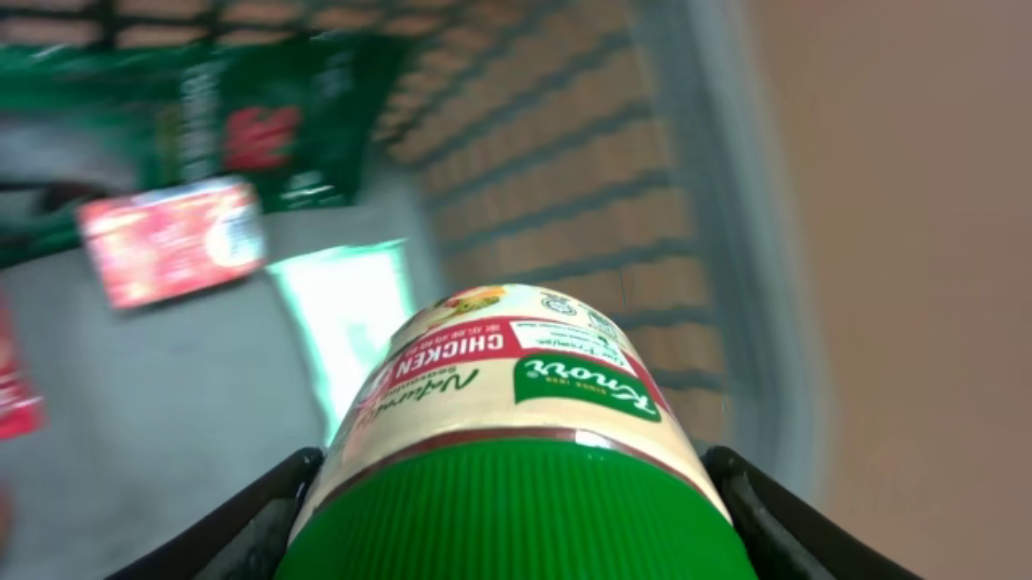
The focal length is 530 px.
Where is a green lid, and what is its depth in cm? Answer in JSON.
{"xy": [510, 508], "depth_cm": 5.7}
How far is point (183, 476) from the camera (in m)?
0.294
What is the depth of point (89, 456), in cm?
27.1
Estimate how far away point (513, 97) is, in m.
0.300
